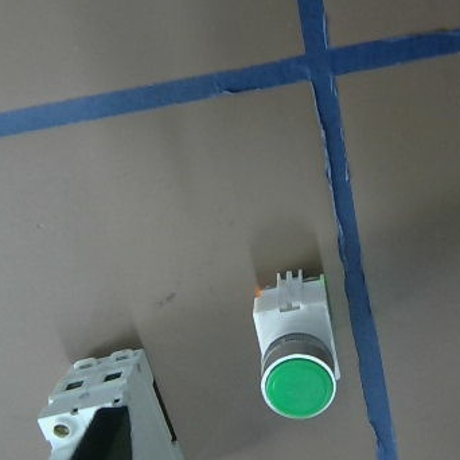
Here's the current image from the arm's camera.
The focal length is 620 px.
The true width of the button is three centimetres.
When the button and the grey-white circuit breaker are compared by distance to the camera, the closer is the grey-white circuit breaker.
